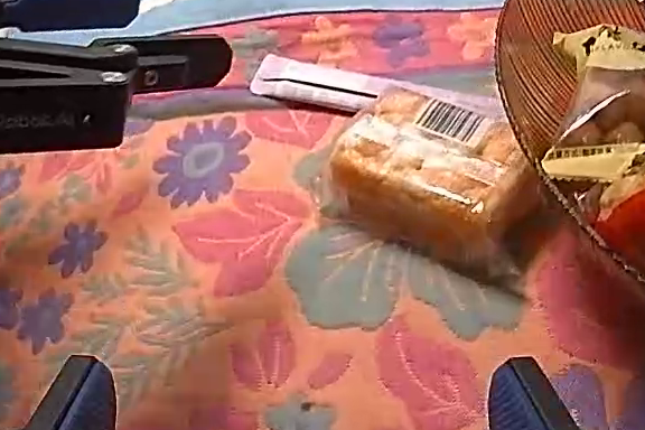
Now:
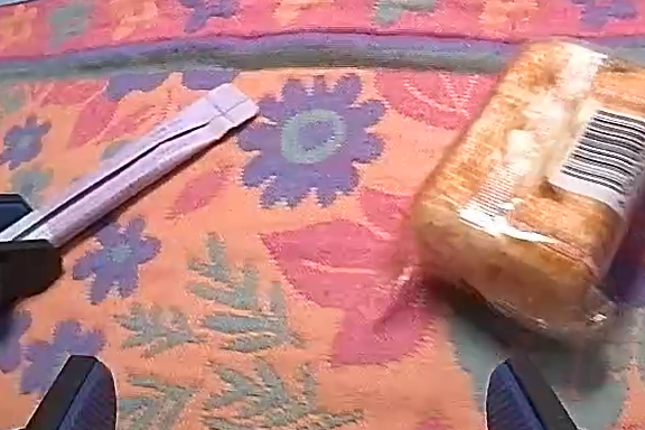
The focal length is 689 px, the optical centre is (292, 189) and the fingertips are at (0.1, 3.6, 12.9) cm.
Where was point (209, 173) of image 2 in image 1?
[136, 189]
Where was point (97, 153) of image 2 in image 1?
[60, 184]
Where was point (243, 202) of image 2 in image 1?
[159, 205]
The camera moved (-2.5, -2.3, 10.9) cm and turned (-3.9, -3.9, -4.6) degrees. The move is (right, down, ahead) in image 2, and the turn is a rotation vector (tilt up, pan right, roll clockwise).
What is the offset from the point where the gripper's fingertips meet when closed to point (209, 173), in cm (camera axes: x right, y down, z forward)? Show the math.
Same point in image 1: (136, 189)
Lens distortion: small
With the camera's turn undone = (136, 189) rotated by (3.9, 3.9, 4.6) degrees = (187, 132)
Disparity in y = 132 − 173 = -41 px
Pixels from centre = 132 − 189 = -57 px
Depth = (focal length × move down − pixels from centre × move ahead) ÷ disparity = (689 × (-2.3) − (-57) × 10.9) ÷ (-41) = (-1584.7 − (-621.3)) ÷ (-41) = -963.4 ÷ (-41) = 23.5 cm
Right of the camera = (x − centre x) × depth ÷ focal length = (209 − 292) × 23.5 ÷ 689 = -2.8 cm
Down from the camera = (y − centre y) × depth ÷ focal length = (173 − 189) × 23.5 ÷ 689 = -0.5 cm
Offset = (right, down, depth) − fingertips = (-2.8, -0.5, 23.5) − (0.1, 3.6, 12.9) = (-2.9, -4.1, 10.6) cm
Between the fingers? no
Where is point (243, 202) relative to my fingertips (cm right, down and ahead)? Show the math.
Same point in image 1: (159, 205)
Lens distortion: small
With the camera's turn undone = (159, 205) rotated by (3.9, 3.9, 4.6) degrees = (208, 149)
Disparity in y = 149 − 202 = -53 px
Pixels from centre = 149 − 189 = -40 px
Depth = (focal length × move down − pixels from centre × move ahead) ÷ disparity = (689 × (-2.3) − (-40) × 10.9) ÷ (-53) = (-1584.7 − (-436)) ÷ (-53) = -1148.7 ÷ (-53) = 21.7 cm
Right of the camera = (x − centre x) × depth ÷ focal length = (243 − 292) × 21.7 ÷ 689 = -1.5 cm
Down from the camera = (y − centre y) × depth ÷ focal length = (202 − 189) × 21.7 ÷ 689 = 0.4 cm
Offset = (right, down, depth) − fingertips = (-1.5, 0.4, 21.7) − (0.1, 3.6, 12.9) = (-1.6, -3.2, 8.8) cm
Between the fingers? no
